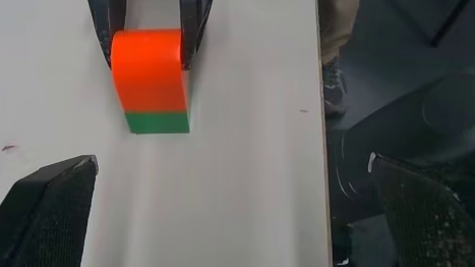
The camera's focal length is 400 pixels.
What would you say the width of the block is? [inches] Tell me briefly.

In reality, the block is 1.2 in wide.

